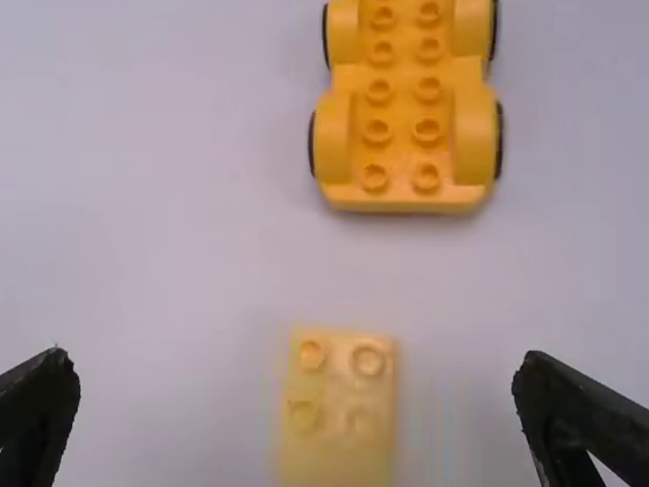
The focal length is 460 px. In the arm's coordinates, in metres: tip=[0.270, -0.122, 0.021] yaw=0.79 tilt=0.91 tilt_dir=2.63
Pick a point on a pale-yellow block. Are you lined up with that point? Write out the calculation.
Pale-yellow block: at (338, 423)
Going straight down, the gripper lands at: (336, 383)
Error right in the image ≈ 0.000 m
Error up in the image ≈ -0.010 m
Image right, in the arm's axes = (cos(yaw), sin(yaw)) = (cos(0.79), sin(0.79)) = (0.704, 0.710)
Image up, in the arm's axes = (-sin(yaw), cos(yaw)) = (-0.710, 0.704)
Move = error right × image right + error up × image up = 0.000 × (0.704, 0.710) + (-0.010) × (-0.710, 0.704) = (0.007, -0.007) m
Goal = tip + move = (0.270, -0.122) + (0.007, -0.007) = (0.277, -0.129) m
Distance to move = √(0.007² + (-0.007)²) = 0.010 m
Lined up (within 0.02 m)? 0.010 < 0.02, so yes
